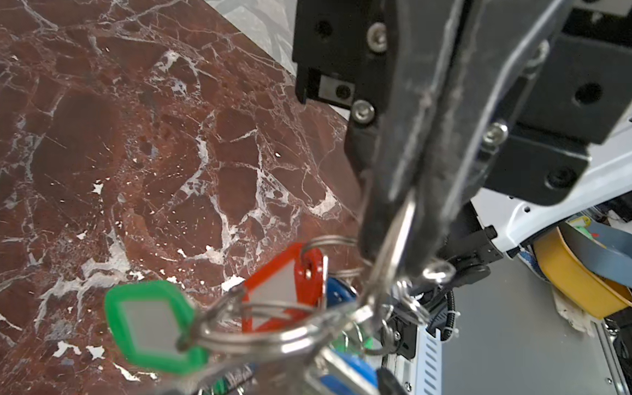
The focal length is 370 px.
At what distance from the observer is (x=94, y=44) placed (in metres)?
0.426

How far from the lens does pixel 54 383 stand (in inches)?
9.90

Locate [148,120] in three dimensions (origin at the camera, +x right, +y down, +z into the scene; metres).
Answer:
(-0.199, -0.085, 0.416)

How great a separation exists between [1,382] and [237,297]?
243 millimetres

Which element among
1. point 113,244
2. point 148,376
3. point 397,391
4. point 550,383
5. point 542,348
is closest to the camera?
point 397,391

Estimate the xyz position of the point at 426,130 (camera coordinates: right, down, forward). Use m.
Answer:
(0.018, -0.011, 0.064)

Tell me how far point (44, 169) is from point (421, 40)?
367mm

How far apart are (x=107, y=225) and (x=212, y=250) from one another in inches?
4.09

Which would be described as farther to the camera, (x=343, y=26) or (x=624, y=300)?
(x=624, y=300)

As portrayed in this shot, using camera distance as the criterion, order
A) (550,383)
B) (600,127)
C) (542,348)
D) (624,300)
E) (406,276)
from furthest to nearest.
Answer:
(624,300) → (542,348) → (550,383) → (600,127) → (406,276)

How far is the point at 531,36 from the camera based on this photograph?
7.4 centimetres

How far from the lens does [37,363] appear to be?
0.823 feet

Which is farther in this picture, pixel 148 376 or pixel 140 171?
pixel 140 171

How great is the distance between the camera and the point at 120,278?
31.3 cm

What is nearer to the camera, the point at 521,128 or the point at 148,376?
the point at 521,128

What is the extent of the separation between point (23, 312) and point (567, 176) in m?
0.338

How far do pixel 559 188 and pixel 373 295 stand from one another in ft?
0.302

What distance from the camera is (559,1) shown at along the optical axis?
0.079 meters

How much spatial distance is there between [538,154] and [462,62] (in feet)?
0.216

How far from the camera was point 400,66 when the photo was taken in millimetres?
70

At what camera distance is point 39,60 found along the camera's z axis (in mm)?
371

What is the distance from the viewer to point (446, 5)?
0.077 m

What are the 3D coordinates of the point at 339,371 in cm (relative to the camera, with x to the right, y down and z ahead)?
(0.5, 3.6, 8.3)
